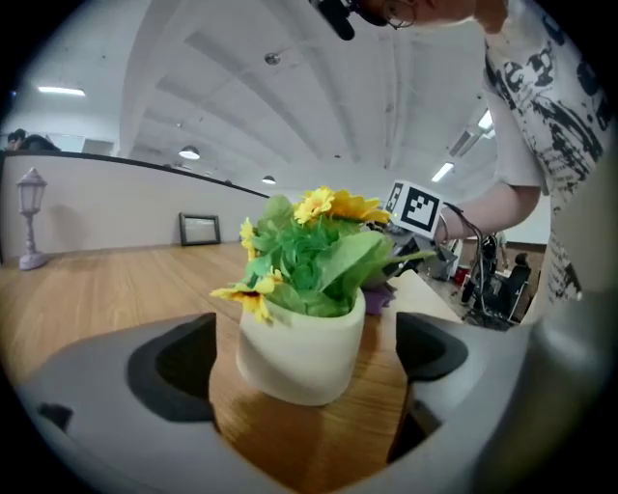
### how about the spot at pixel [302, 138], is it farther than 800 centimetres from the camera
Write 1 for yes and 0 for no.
0

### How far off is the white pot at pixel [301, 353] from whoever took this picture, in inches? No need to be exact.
Roughly 3 inches

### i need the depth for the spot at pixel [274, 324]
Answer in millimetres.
Roughly 74 millimetres

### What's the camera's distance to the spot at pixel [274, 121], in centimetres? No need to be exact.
Roughly 327 centimetres

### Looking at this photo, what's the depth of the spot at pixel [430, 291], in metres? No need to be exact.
Roughly 0.35 metres

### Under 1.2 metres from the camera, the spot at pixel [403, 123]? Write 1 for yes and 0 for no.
0

